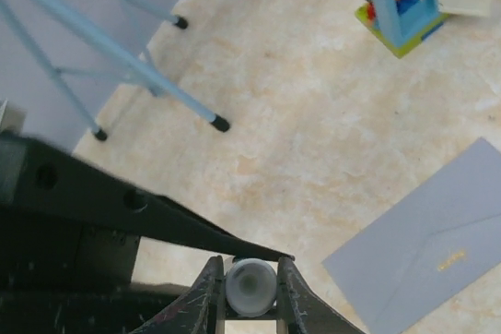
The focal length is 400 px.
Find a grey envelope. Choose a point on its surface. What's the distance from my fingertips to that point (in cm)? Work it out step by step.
Where the fingertips would meet: at (254, 267), depth ≈ 14.9 cm
Grey envelope: at (472, 214), depth ≈ 40.9 cm
Ahead = object depth - fingertip depth = 40.9 - 14.9 = 26.0 cm
Right of the fingertips ≈ 21.8 cm
Down from the fingertips ≈ -1.8 cm
Straight-line distance = √(ahead² + right² + down²) = √(26.0² + 21.8² + (-1.8)²) = 34.0 cm
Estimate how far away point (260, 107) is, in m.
0.558
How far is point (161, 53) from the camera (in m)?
0.673
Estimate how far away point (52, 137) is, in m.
0.738
